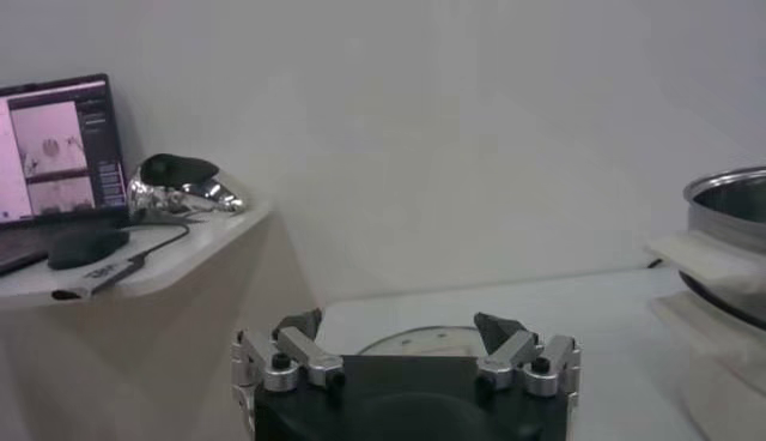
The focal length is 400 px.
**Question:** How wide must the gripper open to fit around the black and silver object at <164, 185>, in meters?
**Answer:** 0.093 m wide.

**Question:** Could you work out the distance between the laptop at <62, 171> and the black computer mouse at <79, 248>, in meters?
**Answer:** Approximately 0.316 m.

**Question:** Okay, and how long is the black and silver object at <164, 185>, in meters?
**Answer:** I'd say 0.160 m.

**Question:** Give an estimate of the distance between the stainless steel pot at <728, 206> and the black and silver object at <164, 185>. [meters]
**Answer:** That's roughly 0.731 m.

